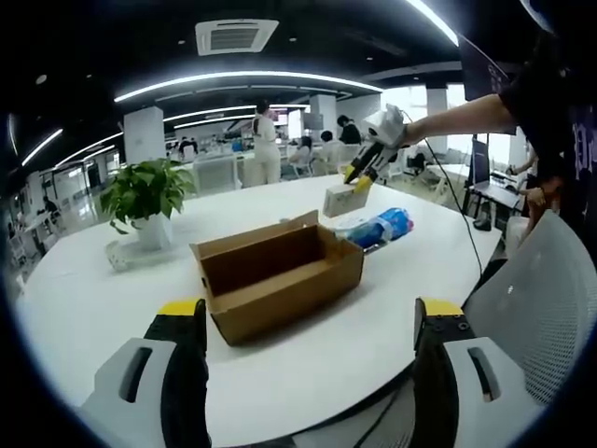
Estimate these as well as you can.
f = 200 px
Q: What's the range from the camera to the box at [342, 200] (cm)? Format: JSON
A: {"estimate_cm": 40.9}
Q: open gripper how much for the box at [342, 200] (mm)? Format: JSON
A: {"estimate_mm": 65}
